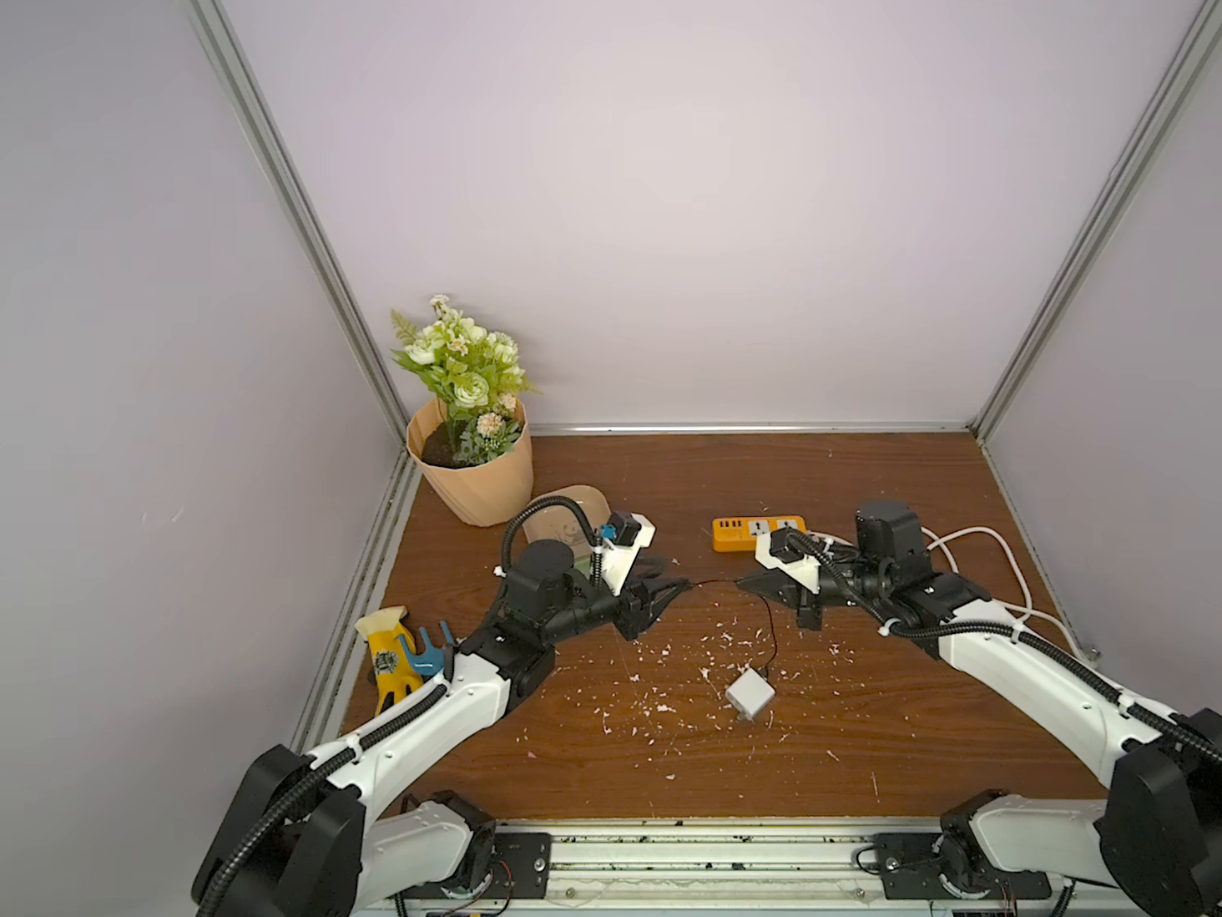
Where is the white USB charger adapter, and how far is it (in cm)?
(750, 694), 86.6 cm
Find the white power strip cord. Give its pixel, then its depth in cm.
(936, 544), 104.8 cm
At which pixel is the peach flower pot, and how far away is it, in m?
(497, 493), 0.988 m
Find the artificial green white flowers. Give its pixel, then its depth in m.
(477, 377), 0.927 m
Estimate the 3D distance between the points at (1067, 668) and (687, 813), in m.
0.503
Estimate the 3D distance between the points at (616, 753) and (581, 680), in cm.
11.8
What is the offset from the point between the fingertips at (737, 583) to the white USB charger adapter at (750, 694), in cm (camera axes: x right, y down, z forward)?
3.1, 17.5, 9.6
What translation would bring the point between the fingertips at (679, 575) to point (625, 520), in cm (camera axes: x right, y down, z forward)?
-6.4, -7.7, -10.1
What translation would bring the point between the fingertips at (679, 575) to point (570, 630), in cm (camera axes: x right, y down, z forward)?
-12.6, 4.8, -9.1
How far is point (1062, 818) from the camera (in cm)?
53.7
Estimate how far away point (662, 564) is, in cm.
77.6
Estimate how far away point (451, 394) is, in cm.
90.6
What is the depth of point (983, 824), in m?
0.627
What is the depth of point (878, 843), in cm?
76.1
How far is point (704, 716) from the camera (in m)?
0.868
